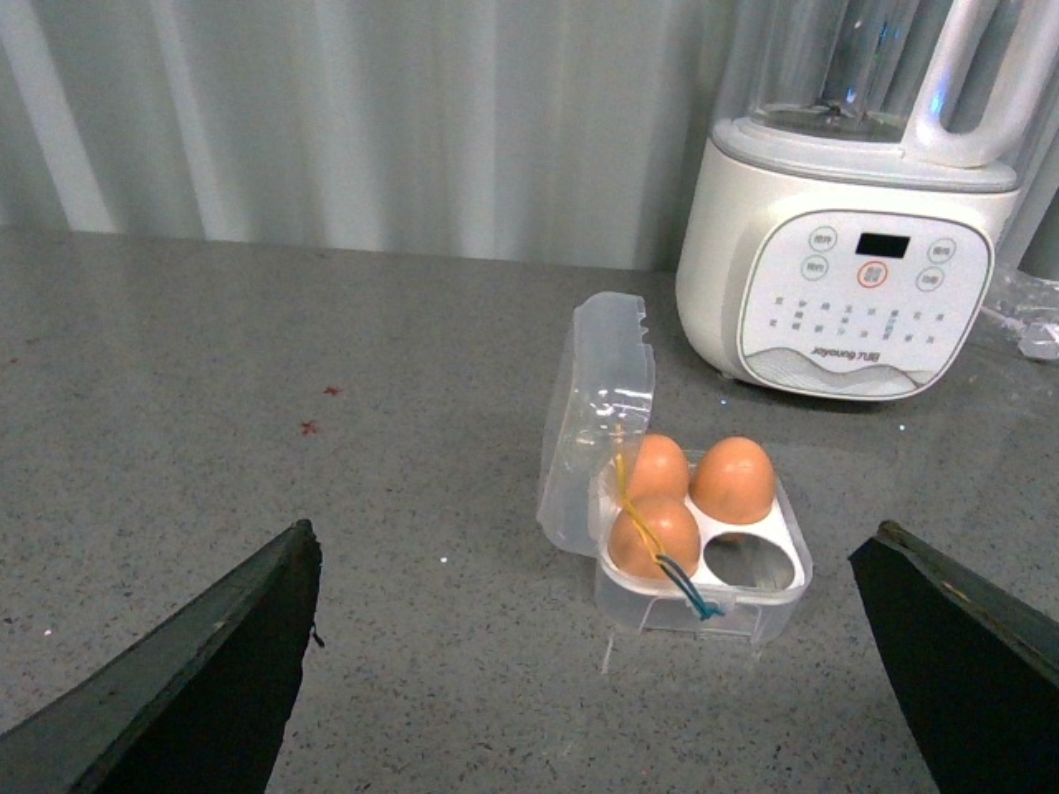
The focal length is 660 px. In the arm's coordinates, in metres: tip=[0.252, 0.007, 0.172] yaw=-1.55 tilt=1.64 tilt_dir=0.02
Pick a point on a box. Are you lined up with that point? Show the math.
Box: at (728, 617)
Spot straight below the gripper: below the picture
Error right in the picture ~ 0.087 m
Error up in the picture ~ 0.147 m
Picture right, in the arm's axes = (cos(yaw), sin(yaw)) = (cos(-1.55), sin(-1.55)) = (0.021, -1.000)
Picture up, in the arm's axes = (-sin(yaw), cos(yaw)) = (1.000, 0.021)
Move = error right * picture right + error up * picture up = 0.087 * (0.021, -1.000) + 0.147 * (1.000, 0.021) = (0.149, -0.084) m
Goal = tip + move = (0.252, 0.007) + (0.149, -0.084) = (0.401, -0.077) m
Distance to move = sqrt(0.149**2 + (-0.084)**2) = 0.171 m
Lined up (within 0.02 m)? 0.171 >= 0.02, so no
